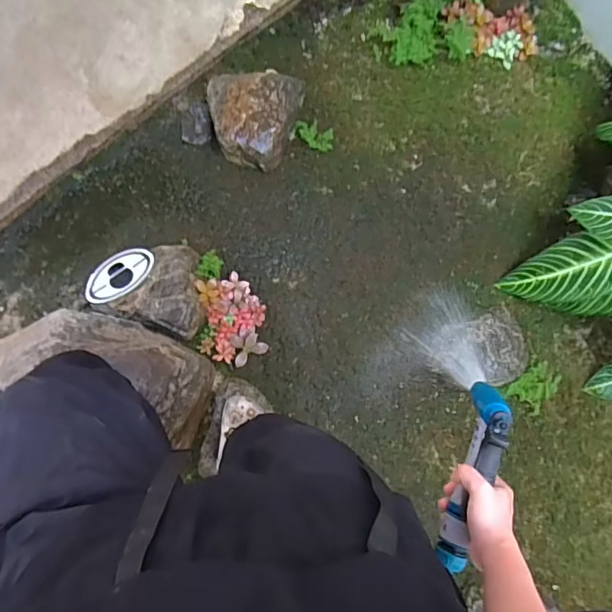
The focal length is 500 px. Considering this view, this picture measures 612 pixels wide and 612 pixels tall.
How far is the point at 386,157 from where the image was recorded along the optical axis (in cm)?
125.1

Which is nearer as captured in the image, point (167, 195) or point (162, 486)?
point (162, 486)

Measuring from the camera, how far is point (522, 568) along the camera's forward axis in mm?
441

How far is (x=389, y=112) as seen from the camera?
129.3 centimetres

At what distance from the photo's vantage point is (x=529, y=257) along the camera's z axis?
4.045 feet

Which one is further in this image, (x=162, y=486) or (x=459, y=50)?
(x=459, y=50)

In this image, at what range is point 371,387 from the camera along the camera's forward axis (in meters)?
1.240

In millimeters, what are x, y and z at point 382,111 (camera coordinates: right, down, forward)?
(198, -503, 1293)

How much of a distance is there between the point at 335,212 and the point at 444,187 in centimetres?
27.3

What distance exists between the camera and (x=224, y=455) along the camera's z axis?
1059 mm

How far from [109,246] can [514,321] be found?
1.025 m

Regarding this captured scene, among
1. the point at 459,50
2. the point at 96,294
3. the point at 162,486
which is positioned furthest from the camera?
the point at 459,50

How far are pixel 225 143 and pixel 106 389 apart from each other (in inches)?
30.29

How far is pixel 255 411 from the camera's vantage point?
1101mm

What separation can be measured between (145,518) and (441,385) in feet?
3.156

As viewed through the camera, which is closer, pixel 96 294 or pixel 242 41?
pixel 96 294

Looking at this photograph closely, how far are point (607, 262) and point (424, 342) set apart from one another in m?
0.442

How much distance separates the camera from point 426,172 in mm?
1227

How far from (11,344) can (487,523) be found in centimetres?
99.6

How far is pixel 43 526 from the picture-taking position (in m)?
0.428

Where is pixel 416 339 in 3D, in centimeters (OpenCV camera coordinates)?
(27.4, 8.4, 123.4)

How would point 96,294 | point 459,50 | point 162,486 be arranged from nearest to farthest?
point 162,486, point 96,294, point 459,50

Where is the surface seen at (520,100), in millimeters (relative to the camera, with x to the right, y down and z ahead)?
(547, -525, 1276)
